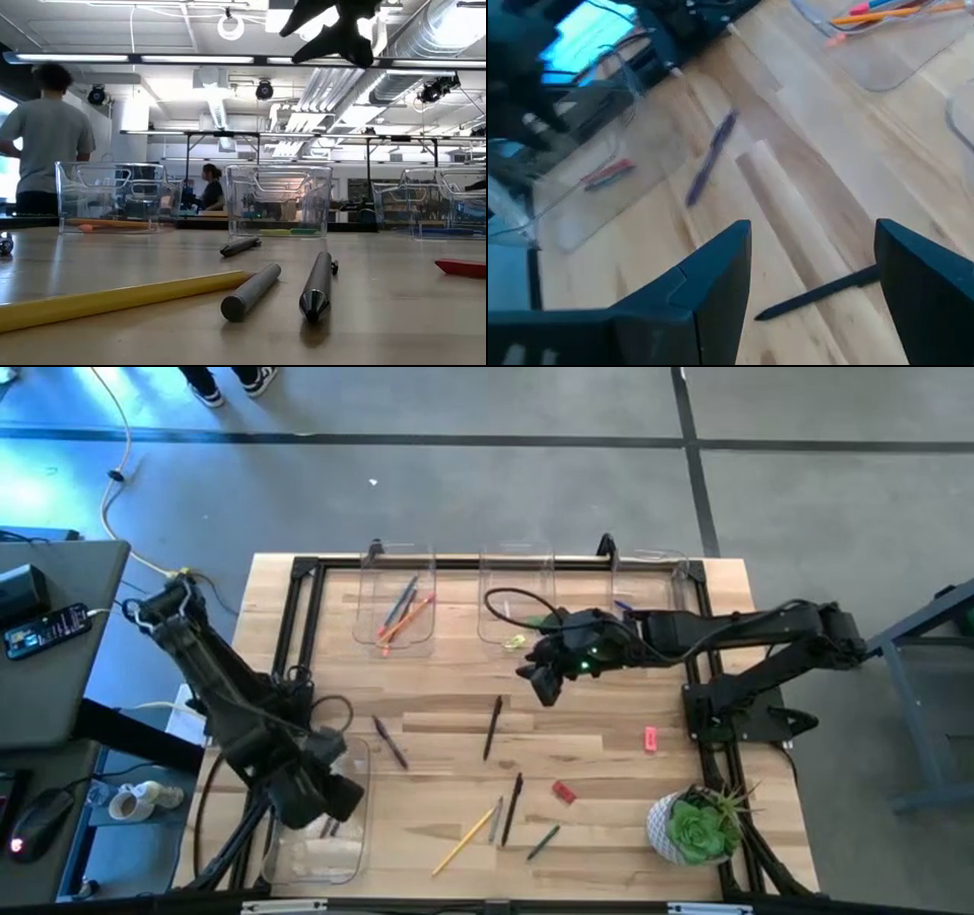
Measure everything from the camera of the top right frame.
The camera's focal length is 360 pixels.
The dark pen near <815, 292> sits 10 in from the gripper's fingertips.
